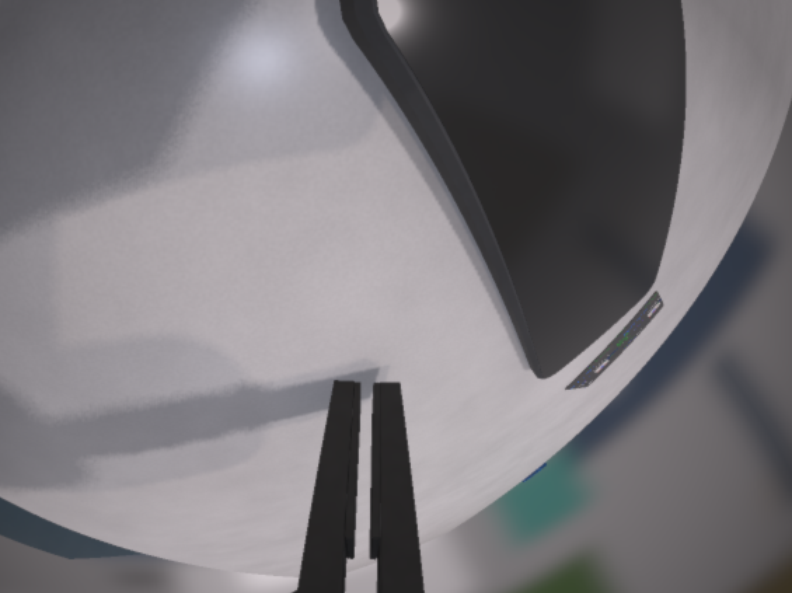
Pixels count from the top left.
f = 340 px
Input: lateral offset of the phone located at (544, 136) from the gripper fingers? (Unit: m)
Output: Right 0.029 meters.
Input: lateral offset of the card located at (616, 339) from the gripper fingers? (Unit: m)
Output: Right 0.148 meters.
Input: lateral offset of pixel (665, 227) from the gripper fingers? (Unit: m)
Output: Right 0.102 meters.
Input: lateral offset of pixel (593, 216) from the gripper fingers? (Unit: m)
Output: Right 0.052 meters.
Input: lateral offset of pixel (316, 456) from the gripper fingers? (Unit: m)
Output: Left 0.019 meters.
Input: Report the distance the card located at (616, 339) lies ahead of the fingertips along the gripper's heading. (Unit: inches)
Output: 3.0 inches.
